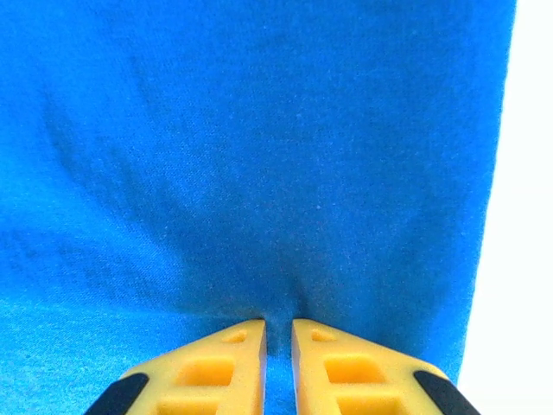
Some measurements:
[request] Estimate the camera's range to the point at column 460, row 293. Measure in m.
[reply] 0.085
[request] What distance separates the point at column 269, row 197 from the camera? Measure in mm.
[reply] 76
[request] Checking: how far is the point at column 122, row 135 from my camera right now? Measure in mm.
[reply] 72
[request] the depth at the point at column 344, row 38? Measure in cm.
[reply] 6.2
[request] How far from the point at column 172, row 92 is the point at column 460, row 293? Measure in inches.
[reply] 3.3
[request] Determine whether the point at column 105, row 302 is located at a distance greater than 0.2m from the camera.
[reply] No
